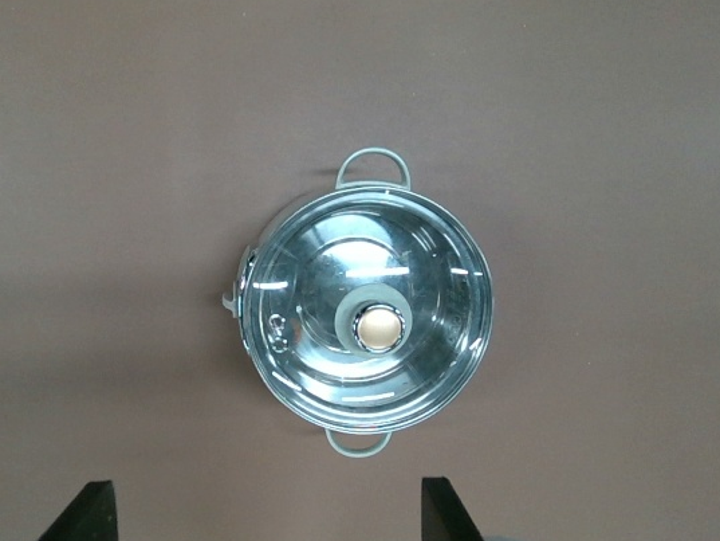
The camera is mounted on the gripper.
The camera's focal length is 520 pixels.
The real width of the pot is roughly 0.249 meters.
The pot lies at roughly 0.460 meters from the camera.
